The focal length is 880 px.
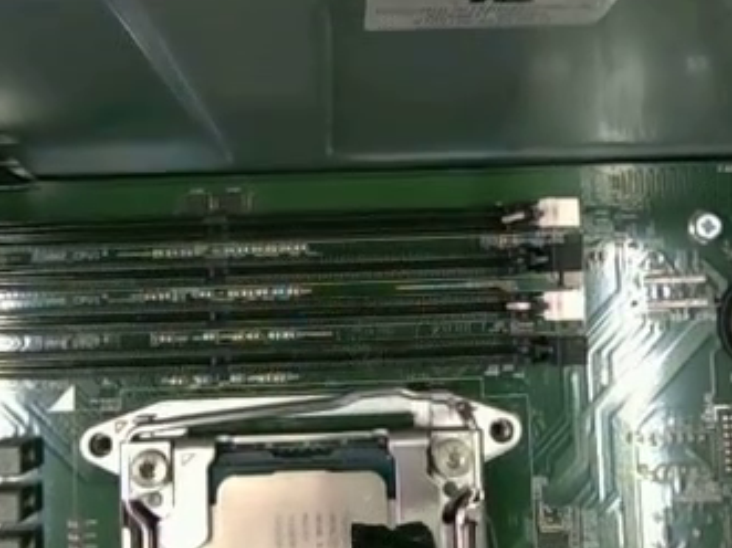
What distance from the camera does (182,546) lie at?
0.658 ft

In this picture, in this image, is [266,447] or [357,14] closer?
[357,14]

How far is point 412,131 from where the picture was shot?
0.580 feet

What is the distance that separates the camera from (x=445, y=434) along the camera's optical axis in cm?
20.5

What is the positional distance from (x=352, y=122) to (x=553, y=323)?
0.239 feet

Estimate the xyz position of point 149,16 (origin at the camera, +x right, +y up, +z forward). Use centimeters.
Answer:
(-2.6, 3.1, 10.4)

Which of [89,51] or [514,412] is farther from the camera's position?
[514,412]

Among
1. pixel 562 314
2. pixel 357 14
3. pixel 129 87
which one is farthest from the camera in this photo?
pixel 562 314

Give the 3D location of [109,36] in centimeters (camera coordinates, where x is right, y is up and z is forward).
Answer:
(-3.4, 3.1, 11.3)

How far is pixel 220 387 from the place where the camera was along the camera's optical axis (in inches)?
8.15

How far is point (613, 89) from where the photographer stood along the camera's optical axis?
14.6 cm

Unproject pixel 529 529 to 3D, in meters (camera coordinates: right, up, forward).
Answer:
(0.038, -0.060, 0.210)

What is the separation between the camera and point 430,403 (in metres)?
0.207

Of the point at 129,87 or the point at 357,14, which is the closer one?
the point at 357,14

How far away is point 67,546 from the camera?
0.674 feet

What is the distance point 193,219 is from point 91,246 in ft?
0.082

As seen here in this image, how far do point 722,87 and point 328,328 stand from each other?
0.102m

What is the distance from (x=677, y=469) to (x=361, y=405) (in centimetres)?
7.7

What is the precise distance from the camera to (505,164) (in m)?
0.210

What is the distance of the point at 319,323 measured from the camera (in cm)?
20.8

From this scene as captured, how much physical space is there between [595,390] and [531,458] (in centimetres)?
2.2

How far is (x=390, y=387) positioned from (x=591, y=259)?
0.057 m

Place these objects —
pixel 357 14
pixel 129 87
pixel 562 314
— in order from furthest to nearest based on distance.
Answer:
pixel 562 314, pixel 129 87, pixel 357 14
